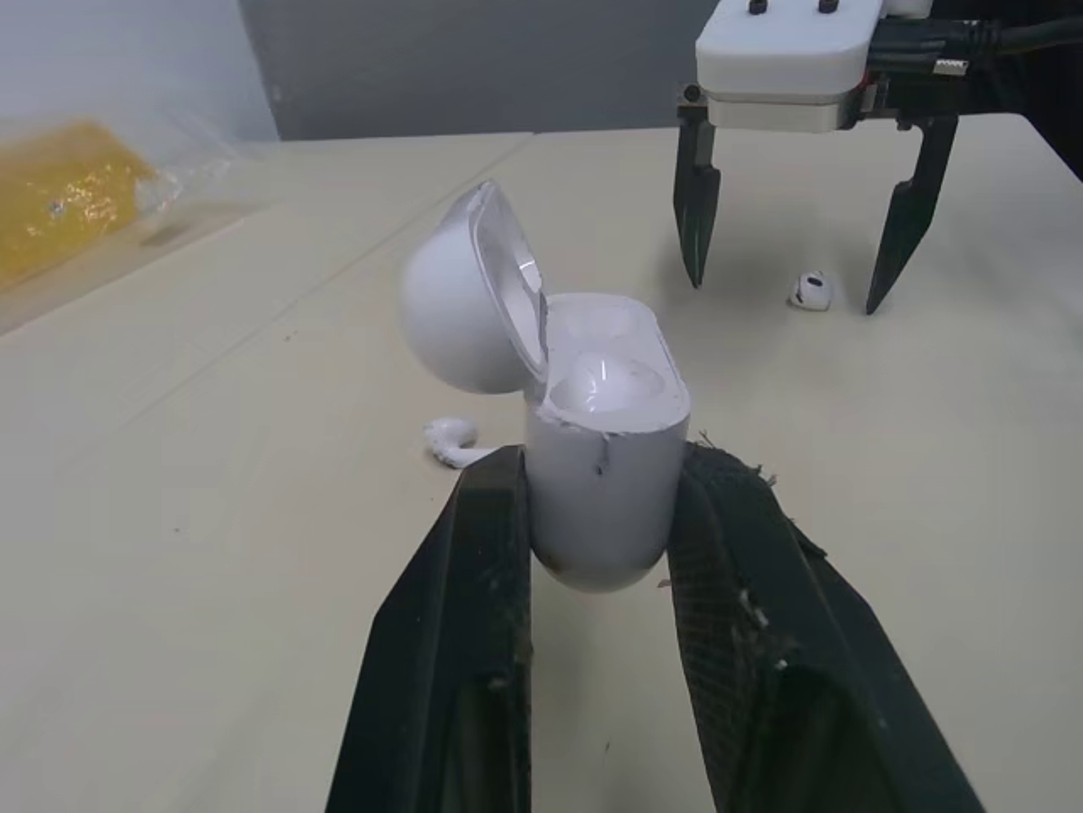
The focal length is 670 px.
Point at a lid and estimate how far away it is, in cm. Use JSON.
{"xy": [466, 288], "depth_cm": 7.6}
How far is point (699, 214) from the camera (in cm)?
27.1
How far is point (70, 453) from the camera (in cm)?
25.5
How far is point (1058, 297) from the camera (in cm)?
26.7
